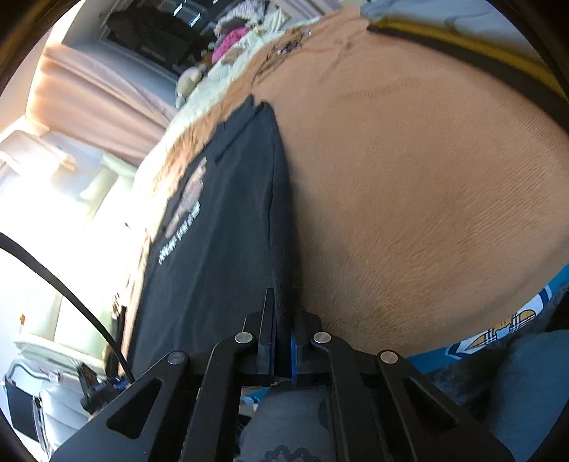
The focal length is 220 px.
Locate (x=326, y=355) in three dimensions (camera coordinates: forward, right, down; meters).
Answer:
(0.071, 0.015, 0.041)

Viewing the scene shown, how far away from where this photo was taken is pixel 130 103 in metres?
1.133

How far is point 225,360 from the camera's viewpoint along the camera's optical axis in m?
0.065

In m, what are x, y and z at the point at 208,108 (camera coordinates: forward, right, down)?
(0.935, -0.365, -0.650)

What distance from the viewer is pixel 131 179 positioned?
1529 millimetres

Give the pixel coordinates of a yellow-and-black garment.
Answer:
(480, 46)

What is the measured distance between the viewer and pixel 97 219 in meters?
1.137

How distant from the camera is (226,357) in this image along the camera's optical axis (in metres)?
0.067

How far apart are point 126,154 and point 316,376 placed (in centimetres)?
207.5

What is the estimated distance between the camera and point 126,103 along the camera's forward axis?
44.05 inches

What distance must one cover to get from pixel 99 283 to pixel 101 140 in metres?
1.242

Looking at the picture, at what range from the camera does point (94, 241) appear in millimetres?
1064

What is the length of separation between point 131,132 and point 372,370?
197.4 cm

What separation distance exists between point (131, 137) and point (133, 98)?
0.347 m

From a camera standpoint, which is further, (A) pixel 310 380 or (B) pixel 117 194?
(B) pixel 117 194

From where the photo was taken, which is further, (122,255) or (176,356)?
(122,255)

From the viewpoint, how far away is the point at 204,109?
0.964 meters

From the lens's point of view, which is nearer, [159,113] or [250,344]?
[250,344]

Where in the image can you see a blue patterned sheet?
(498, 331)
